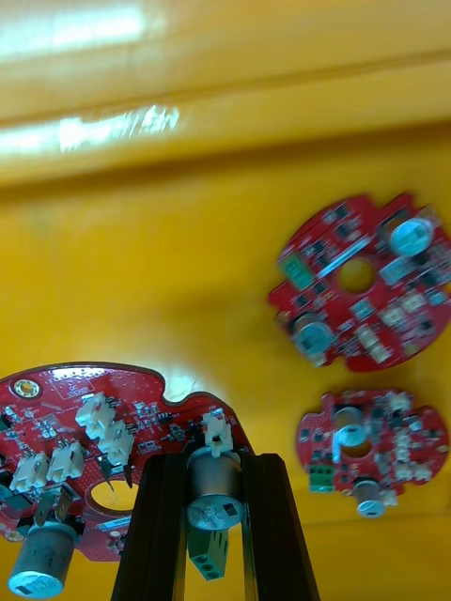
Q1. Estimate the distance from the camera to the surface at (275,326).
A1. 20.3 cm

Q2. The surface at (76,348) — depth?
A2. 20.9 cm

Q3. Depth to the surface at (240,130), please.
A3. 16.3 cm

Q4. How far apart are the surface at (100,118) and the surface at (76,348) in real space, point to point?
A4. 12.2 cm

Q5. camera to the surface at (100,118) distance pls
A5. 16.1 cm

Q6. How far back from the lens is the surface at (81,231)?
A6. 18.2 cm

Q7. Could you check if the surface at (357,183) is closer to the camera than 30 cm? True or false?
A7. true

